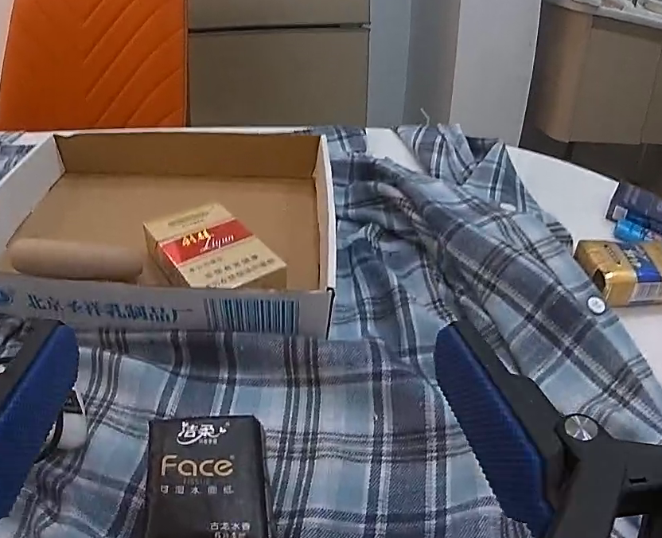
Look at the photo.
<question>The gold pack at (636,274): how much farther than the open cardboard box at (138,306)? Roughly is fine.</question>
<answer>4 centimeters.</answer>
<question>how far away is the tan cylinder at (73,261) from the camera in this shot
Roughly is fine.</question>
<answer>23 centimeters.</answer>
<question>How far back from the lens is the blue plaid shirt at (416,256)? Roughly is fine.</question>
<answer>32 centimeters.</answer>
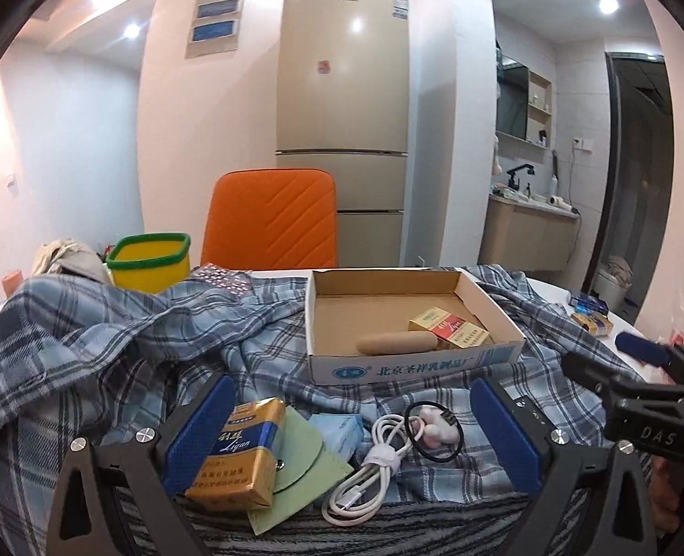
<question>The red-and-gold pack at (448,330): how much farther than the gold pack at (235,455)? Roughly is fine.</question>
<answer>17 centimeters.</answer>
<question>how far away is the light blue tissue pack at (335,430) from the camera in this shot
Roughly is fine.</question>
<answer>17 centimeters.</answer>
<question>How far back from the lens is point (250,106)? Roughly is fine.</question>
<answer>128 centimeters.</answer>
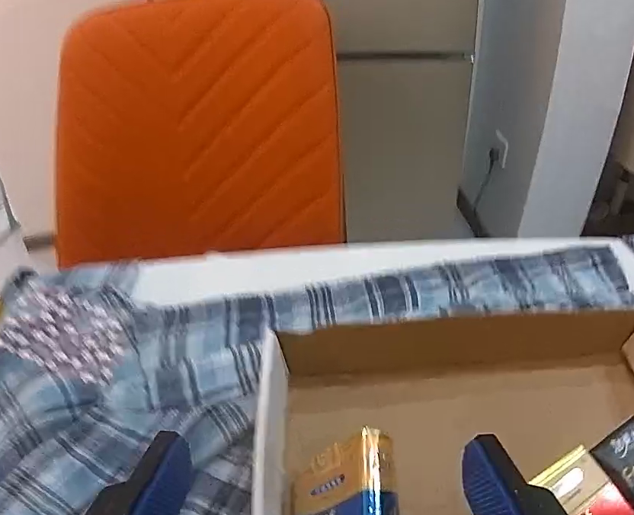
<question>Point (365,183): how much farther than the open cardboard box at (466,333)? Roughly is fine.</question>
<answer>79 centimeters.</answer>
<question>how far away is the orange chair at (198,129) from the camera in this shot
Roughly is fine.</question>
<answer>50 centimeters.</answer>
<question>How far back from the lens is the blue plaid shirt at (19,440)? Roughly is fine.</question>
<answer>19 centimeters.</answer>
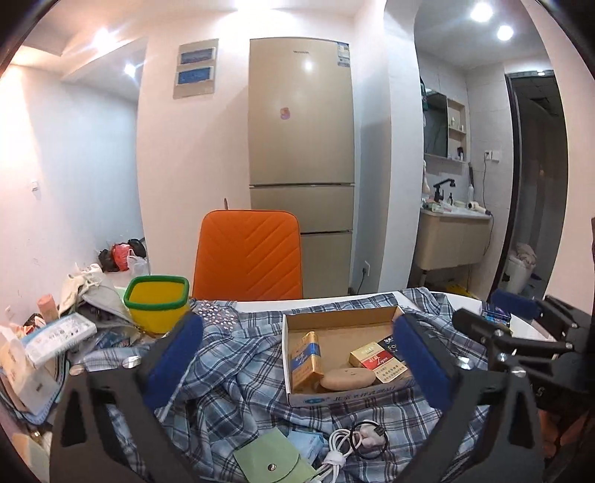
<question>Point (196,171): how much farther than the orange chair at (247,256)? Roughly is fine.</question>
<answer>70 centimeters.</answer>
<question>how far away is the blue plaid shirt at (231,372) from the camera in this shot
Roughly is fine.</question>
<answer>30 centimeters.</answer>
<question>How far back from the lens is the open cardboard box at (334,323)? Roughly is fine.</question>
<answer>43 centimeters.</answer>
